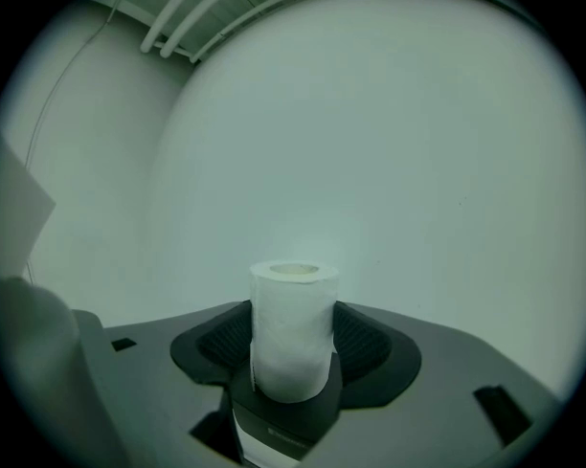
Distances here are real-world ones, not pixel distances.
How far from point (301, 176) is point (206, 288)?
249 mm

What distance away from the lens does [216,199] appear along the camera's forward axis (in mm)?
238

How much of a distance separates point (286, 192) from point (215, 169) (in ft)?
0.54

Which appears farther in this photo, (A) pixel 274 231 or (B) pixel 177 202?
(B) pixel 177 202

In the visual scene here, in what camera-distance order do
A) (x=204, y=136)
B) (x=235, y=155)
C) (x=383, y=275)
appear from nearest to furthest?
(x=383, y=275) < (x=235, y=155) < (x=204, y=136)

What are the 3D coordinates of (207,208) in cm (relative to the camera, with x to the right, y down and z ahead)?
(-16.2, -4.9, 24.8)

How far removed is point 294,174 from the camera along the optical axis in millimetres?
192

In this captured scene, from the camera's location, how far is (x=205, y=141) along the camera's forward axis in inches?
11.21

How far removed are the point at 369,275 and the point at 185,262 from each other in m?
0.33

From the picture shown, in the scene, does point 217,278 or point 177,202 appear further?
point 177,202

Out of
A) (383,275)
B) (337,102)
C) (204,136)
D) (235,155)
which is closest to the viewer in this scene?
(383,275)

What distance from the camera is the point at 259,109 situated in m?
0.23

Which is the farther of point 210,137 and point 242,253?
point 210,137

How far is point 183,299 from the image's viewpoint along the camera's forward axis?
25.4cm

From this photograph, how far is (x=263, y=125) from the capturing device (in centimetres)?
22.4

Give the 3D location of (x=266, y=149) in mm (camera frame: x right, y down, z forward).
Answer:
(-43, -136, 213)

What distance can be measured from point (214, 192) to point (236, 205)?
0.07 m

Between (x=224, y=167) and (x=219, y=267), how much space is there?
0.18 metres

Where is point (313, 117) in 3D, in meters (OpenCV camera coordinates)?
(0.032, -0.187, 0.193)

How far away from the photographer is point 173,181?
1.039ft

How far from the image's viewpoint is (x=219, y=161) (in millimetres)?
246

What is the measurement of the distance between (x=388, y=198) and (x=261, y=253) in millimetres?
176

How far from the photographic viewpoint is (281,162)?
20.1 cm
